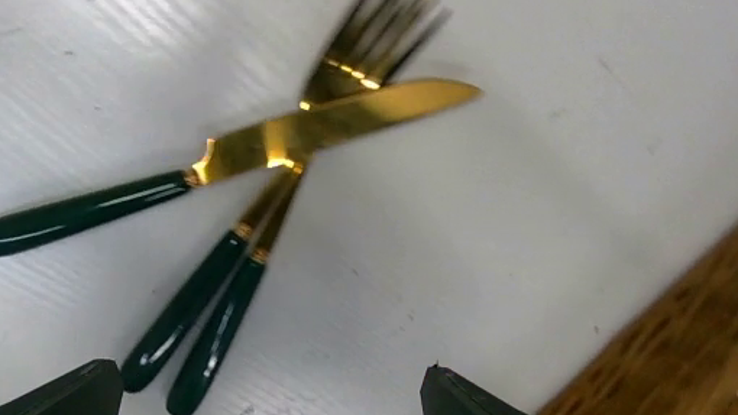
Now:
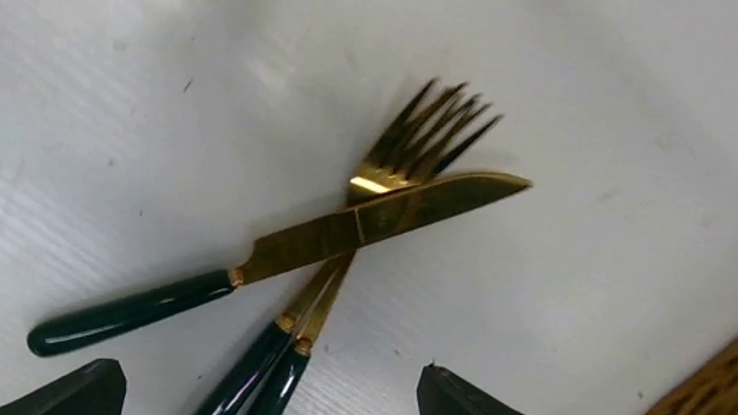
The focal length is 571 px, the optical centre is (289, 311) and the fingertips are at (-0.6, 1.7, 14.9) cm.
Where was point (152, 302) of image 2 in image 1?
[107, 201]
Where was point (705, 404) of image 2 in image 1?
[655, 336]
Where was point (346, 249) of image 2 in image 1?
[302, 154]
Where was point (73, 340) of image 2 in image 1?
[25, 239]
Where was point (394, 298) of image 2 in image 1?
[350, 211]
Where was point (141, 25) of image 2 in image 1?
out of view
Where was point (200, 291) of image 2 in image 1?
[155, 190]
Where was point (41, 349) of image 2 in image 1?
out of view
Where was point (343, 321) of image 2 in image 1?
[299, 233]
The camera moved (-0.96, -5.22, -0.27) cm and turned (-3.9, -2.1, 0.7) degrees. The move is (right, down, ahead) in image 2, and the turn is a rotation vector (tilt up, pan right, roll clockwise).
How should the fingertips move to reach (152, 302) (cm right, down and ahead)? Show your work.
Same point in image 1: (107, 201)
Lens distortion: small
Corrected for the turn = (107, 201) rotated by (3.9, 2.1, -0.7) degrees = (126, 164)
Shift in y = 164 - 302 = -138 px
Pixels from centre = 164 - 311 = -147 px
Depth = (focal length * move down - pixels from centre * move ahead) / shift = (571 * (-5.22) - (-147) * (-0.27)) / (-138) = (-2980.62 - 39.69) / (-138) = -3020.31 / (-138) = 21.9 cm
Right of the camera = (x - centre x) * depth / focal length = (152 - 289) * 21.9 / 571 = -5.3 cm
Down from the camera = (y - centre y) * depth / focal length = (302 - 311) * 21.9 / 571 = -0.3 cm
From the fingertips = (right, down, depth) - fingertips = (-5.3, -0.3, 21.9) - (-0.6, 1.7, 14.9) = (-4.7, -2.0, 7.0) cm
Is that point where the fingertips would close? no
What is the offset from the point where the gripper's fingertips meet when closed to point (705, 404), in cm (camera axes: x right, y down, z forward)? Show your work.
Same point in image 1: (655, 336)
Lens distortion: small
Corrected for the turn = (655, 336) rotated by (3.9, 2.1, -0.7) degrees = (685, 293)
Shift in y = 293 - 404 = -111 px
Pixels from centre = 293 - 311 = -18 px
Depth = (focal length * move down - pixels from centre * move ahead) / shift = (571 * (-5.22) - (-18) * (-0.27)) / (-111) = (-2980.62 - 4.86) / (-111) = -2985.48 / (-111) = 26.9 cm
Right of the camera: about 19.9 cm
Down from the camera: about 4.4 cm
From the fingertips = (right, down, depth) - fingertips = (19.9, 4.4, 26.9) - (-0.6, 1.7, 14.9) = (20.5, 2.7, 12.0) cm
Is that point where the fingertips would close? no
